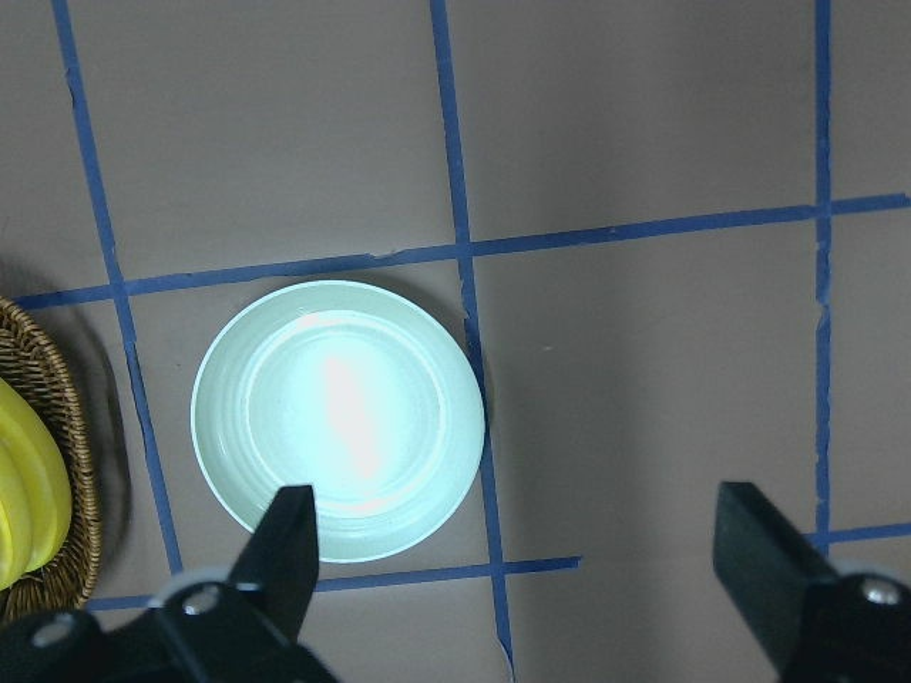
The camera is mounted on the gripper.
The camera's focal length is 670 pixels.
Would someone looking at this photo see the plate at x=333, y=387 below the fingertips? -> no
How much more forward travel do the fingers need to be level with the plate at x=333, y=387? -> 29.4 cm
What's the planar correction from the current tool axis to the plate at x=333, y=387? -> 11.0 cm left and 5.7 cm down
